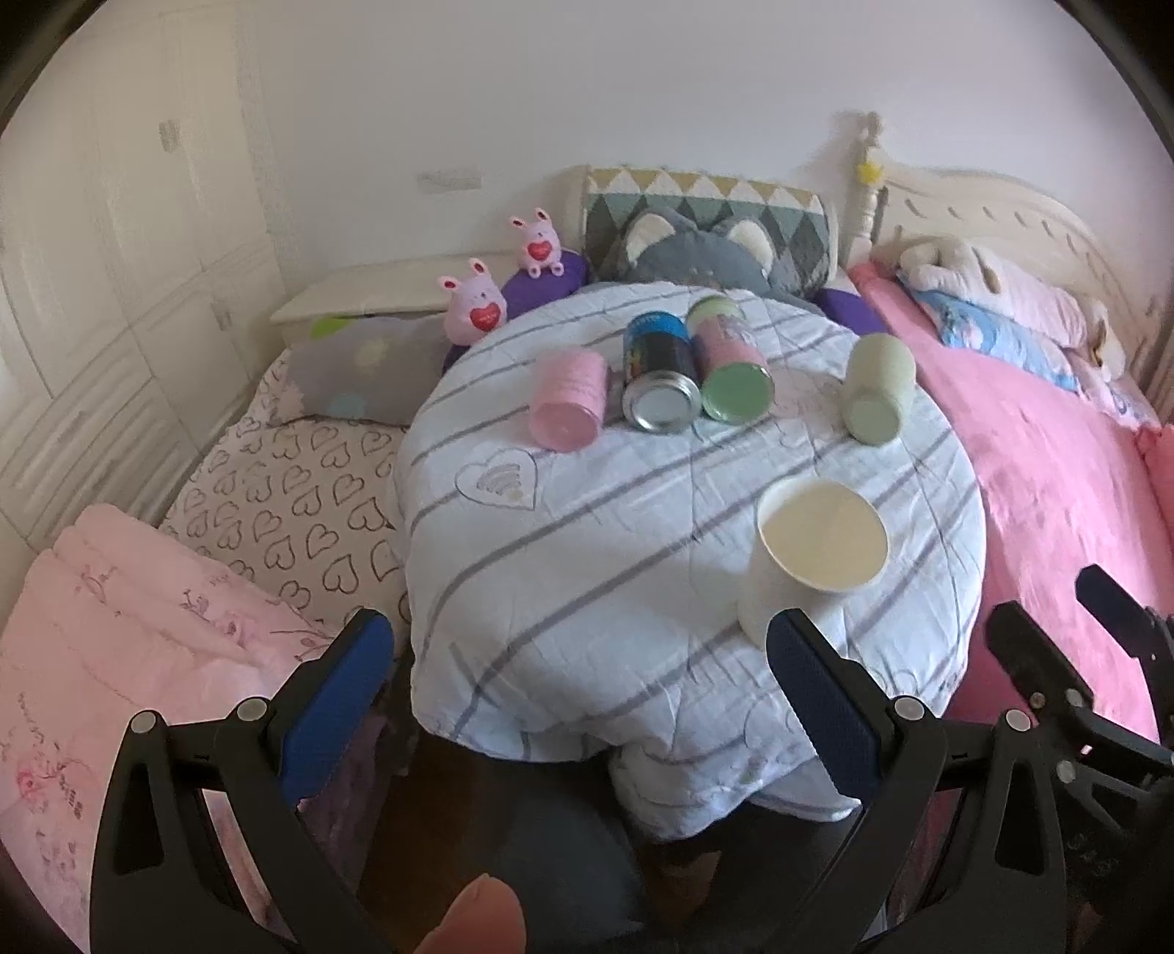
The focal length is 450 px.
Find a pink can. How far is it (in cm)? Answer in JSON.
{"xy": [569, 405], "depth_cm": 32.8}
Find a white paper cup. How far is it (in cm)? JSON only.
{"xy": [821, 541], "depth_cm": 20.3}
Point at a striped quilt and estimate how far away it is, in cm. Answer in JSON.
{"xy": [572, 588], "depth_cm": 27.6}
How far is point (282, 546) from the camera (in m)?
0.829
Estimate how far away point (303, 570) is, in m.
0.787
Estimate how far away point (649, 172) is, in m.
1.023
